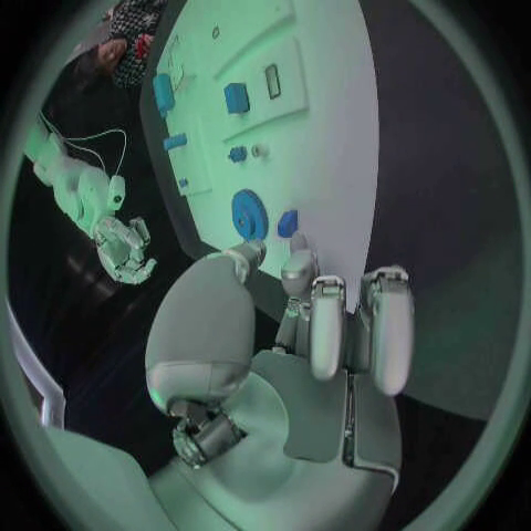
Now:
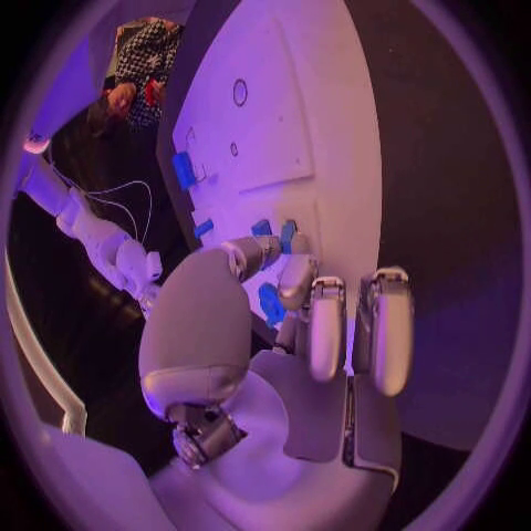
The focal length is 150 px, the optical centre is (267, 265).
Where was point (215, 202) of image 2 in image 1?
[190, 112]
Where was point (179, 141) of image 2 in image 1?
[162, 69]
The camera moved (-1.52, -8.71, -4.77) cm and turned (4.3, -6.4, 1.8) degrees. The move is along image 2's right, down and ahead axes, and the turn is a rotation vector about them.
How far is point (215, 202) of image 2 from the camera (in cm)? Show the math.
Same point in image 1: (190, 112)
Lens distortion: too large to triangulate
Estimated depth ≈ 24.3 cm
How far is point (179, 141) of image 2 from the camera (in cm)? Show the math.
Same point in image 1: (162, 69)
Lens distortion: too large to triangulate
Estimated depth ≈ 24.9 cm
